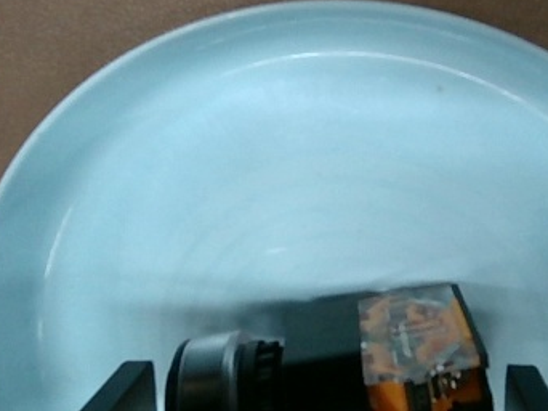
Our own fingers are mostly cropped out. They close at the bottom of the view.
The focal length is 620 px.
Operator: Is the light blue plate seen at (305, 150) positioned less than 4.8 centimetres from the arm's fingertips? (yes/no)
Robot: No.
